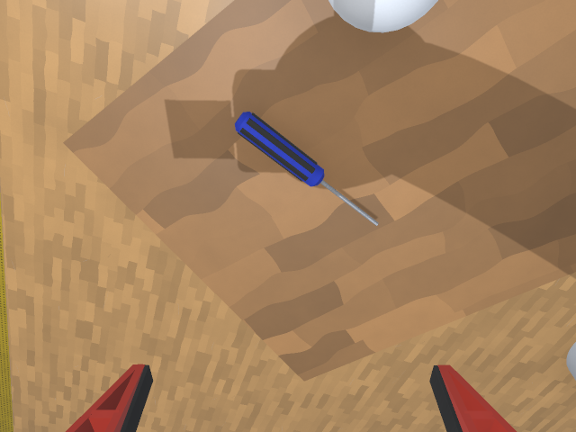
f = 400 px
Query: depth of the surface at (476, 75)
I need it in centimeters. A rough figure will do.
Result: The depth is 26 centimeters.
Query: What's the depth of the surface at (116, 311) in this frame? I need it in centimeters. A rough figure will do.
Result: I'd estimate 39 centimeters.
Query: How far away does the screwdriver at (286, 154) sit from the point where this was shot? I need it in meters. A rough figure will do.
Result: Close to 0.28 meters.
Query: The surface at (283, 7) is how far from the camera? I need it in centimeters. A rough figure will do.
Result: 24 centimeters, roughly.
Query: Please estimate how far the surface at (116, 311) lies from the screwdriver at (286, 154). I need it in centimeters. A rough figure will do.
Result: About 24 centimeters, straight-line.
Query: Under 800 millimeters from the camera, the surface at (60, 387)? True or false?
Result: true
